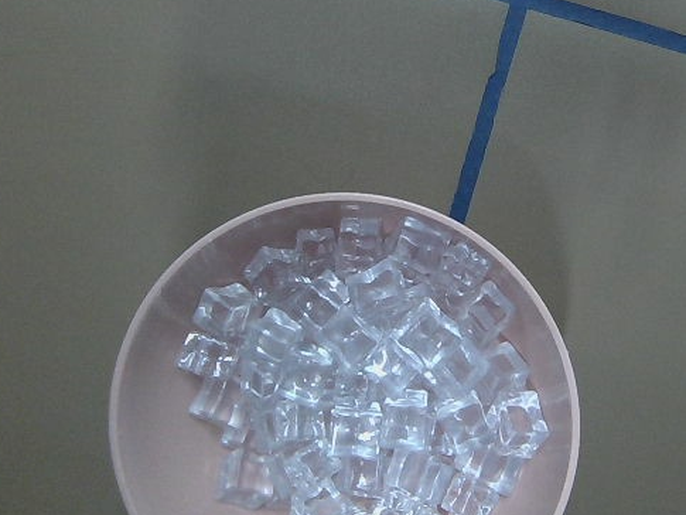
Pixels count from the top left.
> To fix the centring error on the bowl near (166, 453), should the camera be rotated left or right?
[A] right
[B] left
[B]
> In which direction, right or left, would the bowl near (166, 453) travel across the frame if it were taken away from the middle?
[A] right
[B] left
[B]
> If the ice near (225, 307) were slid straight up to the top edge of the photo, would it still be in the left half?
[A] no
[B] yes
[B]
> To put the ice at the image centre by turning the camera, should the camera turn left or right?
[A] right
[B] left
[B]
